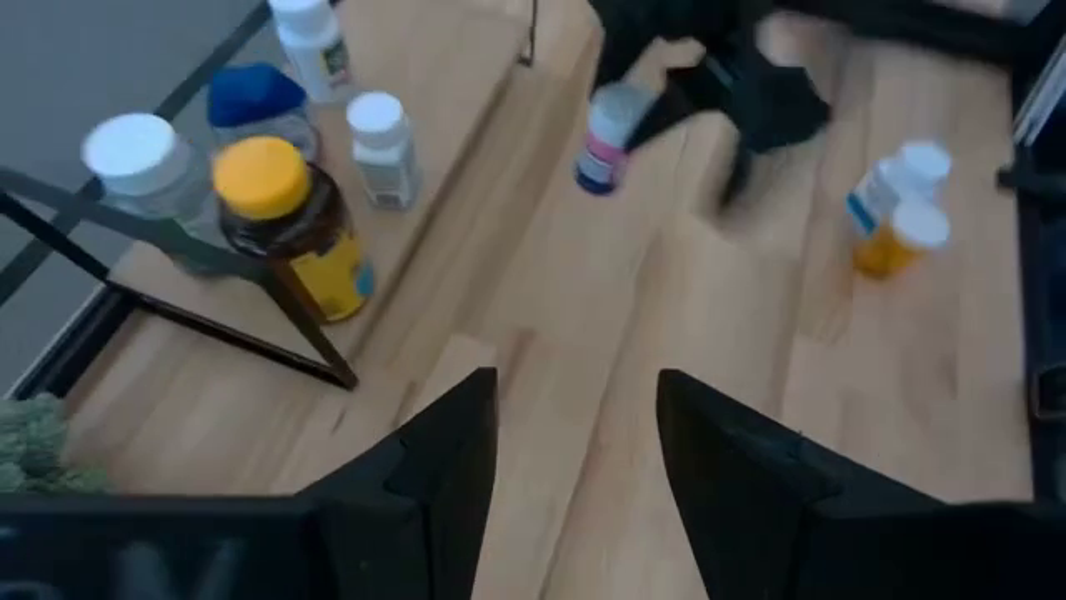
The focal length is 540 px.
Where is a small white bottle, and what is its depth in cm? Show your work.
Position in the image: (383, 144)
Edges: (371, 92), (396, 209)
Apparent span = sqrt((396 - 371)**2 + (209 - 92)**2) = 120 px
True span ~ 9.1 cm
Distance from the camera = focal length * true span / apparent span = 540 * 9.1 / 120 = 41.0 cm
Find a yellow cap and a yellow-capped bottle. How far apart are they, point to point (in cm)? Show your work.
Yellow cap: at (260, 169), depth ~ 29.1 cm
Yellow-capped bottle: at (287, 222), depth ~ 30.4 cm
Gap across the image ~ 2.8 cm
Depth gap = 30.4 - 29.1 = 1.3 cm
Distance = sqrt(gap across the image**2 + depth gap**2) = sqrt(2.8**2 + 1.3**2) = 3.1 cm
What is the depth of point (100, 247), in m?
0.40
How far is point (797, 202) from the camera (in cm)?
53.2
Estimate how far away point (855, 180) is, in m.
0.55
